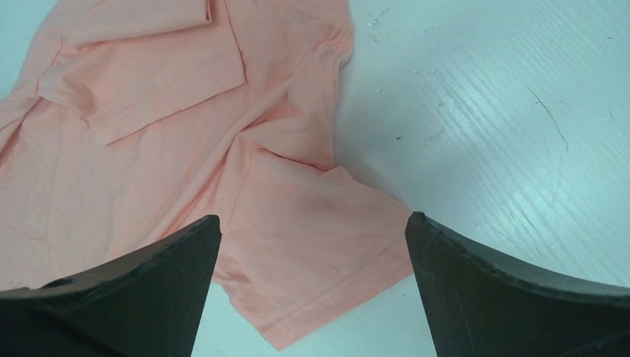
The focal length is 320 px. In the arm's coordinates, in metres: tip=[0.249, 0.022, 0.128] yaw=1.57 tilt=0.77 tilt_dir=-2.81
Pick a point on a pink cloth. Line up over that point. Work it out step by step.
Pink cloth: at (167, 109)
Where the gripper would land: (355, 178)
Error right in the image ≈ -0.176 m
Error up in the image ≈ 0.057 m
Image right, in the arm's axes = (cos(yaw), sin(yaw)) = (cos(1.57), sin(1.57)) = (0.001, 1.000)
Image up, in the arm's axes = (-sin(yaw), cos(yaw)) = (-1.000, 0.001)
Move = error right · image right + error up · image up = -0.176 · (0.001, 1.000) + 0.057 · (-1.000, 0.001) = (-0.057, -0.176) m
New position = tip + move = (0.249, 0.022) + (-0.057, -0.176) = (0.192, -0.154) m
Length of the move = √((-0.057)² + (-0.176)²) = 0.185 m
Lined up already (within 0.02 m)? 0.185 ≥ 0.02, so no
